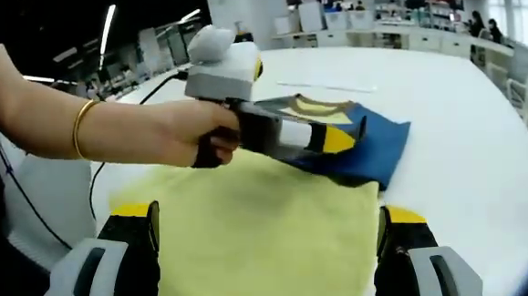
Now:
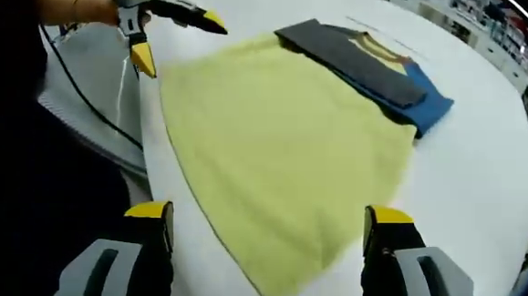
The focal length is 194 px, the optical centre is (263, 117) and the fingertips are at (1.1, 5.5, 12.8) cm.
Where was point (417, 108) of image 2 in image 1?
[372, 156]
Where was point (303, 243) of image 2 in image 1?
out of view
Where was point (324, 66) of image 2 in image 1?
[262, 155]
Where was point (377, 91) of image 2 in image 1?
[324, 160]
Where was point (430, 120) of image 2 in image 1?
[391, 163]
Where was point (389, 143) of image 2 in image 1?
[351, 214]
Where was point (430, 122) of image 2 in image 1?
[392, 166]
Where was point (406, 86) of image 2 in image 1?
[353, 135]
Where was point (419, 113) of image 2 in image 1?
[376, 161]
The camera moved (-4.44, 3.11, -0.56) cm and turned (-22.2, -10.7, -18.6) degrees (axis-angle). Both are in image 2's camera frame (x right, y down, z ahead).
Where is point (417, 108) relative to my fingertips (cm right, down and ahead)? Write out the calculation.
Same point in image 1: (372, 156)
Lens distortion: too large to triangulate
Depth: about 20.5 cm
Right of the camera: about 21.0 cm
Down from the camera: about -1.2 cm
Offset = (right, down, depth) - fingertips = (21.0, -1.2, 20.5) - (1.1, 5.5, 12.8) = (19.9, -6.7, 7.7) cm
Is that point where the fingertips would close? no
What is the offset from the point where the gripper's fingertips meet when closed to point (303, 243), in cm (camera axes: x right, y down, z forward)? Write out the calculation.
Same point in image 1: out of view, so can't triangulate
Depth: about 12.5 cm
Right of the camera: about 3.1 cm
Down from the camera: about 9.8 cm
Offset = (right, down, depth) - fingertips = (3.1, 9.8, 12.5) - (1.1, 5.5, 12.8) = (2.0, 4.3, -0.3) cm
Is that point where the fingertips would close? no
